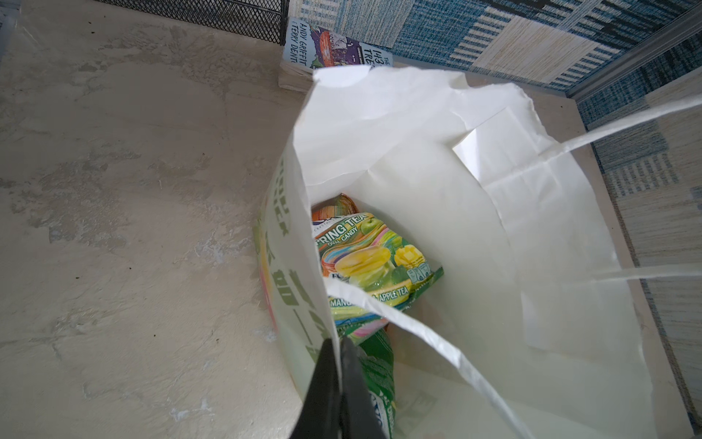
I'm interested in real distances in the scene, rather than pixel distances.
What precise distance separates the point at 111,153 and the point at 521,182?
44.4 centimetres

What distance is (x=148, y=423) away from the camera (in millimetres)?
253

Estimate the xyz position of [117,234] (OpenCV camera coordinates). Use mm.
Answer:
(-258, 25, 289)

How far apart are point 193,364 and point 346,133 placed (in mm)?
291

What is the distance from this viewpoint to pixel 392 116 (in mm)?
160

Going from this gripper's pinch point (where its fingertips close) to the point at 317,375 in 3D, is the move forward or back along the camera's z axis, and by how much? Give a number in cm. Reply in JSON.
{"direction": "back", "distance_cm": 2.2}

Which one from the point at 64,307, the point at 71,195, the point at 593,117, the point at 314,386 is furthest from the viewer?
the point at 593,117

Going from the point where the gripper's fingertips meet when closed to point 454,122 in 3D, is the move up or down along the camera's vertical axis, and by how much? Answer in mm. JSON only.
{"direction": "up", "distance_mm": 112}

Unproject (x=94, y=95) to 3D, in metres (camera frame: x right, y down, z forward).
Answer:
(-0.320, -0.144, 0.322)

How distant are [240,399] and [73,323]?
191 mm

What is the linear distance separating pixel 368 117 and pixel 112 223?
12.76 inches

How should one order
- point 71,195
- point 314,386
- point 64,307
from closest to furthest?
point 314,386 < point 64,307 < point 71,195

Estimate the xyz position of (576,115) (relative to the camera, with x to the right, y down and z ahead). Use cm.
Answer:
(62.7, -23.6, 64.0)

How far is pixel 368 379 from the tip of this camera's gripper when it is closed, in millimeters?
138

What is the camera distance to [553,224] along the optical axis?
0.579 ft

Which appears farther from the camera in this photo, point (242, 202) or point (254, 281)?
point (242, 202)

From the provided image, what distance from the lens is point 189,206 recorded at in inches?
12.53

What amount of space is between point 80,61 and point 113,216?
0.700 ft

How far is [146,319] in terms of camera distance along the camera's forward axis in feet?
0.903

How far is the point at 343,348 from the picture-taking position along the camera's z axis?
0.280ft

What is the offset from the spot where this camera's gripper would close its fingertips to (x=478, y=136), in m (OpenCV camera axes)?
(0.107, -0.105, 0.090)

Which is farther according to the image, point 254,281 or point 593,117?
point 593,117

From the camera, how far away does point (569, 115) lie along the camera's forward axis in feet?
2.072

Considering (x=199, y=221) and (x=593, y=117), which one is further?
(x=593, y=117)

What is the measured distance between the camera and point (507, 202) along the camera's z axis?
7.49 inches

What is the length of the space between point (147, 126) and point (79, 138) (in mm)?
74

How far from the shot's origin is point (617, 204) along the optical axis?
1.993 feet
